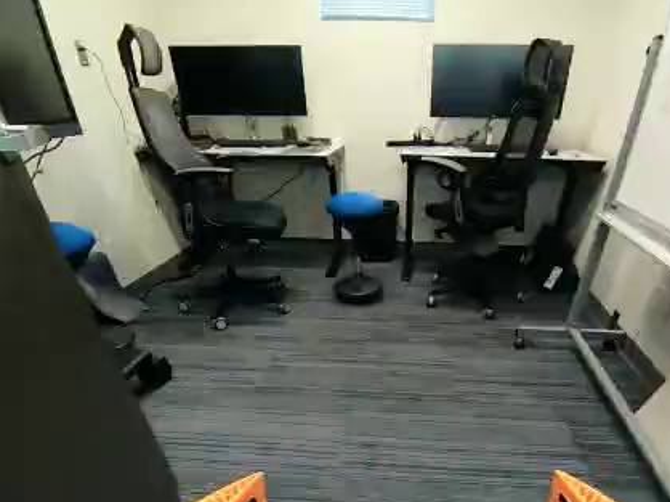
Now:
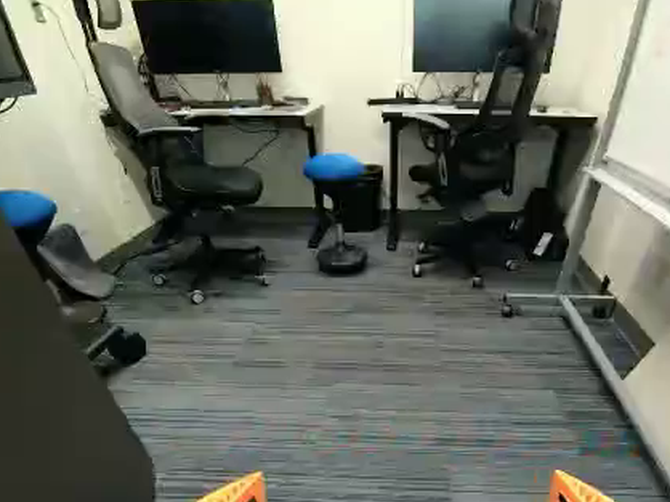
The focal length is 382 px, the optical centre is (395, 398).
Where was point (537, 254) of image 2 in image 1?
[547, 287]
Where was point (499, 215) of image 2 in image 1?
[510, 249]
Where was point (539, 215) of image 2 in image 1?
[549, 250]
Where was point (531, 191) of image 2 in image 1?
[541, 227]
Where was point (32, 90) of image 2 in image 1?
[79, 131]
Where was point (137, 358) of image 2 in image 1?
[163, 382]
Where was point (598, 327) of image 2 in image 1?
[609, 361]
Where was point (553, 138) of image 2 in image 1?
[563, 178]
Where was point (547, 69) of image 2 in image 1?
[558, 117]
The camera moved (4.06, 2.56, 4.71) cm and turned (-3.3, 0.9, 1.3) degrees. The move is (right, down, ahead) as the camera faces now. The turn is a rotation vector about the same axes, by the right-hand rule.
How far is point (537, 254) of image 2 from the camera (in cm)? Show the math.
Same point in image 1: (547, 287)
Lens distortion: small
Corrected for the turn = (547, 287) rotated by (3.3, -0.9, -1.3) degrees = (540, 260)
Shift in y = 260 - 254 = 6 px, too small to triangulate
Depth ~ 249.8 cm
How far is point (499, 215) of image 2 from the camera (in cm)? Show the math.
Same point in image 1: (510, 249)
Lens distortion: small
Corrected for the turn = (510, 249) rotated by (3.3, -0.9, -1.3) degrees = (503, 221)
Shift in y = 221 - 215 = 6 px, too small to triangulate
Depth ~ 286.8 cm
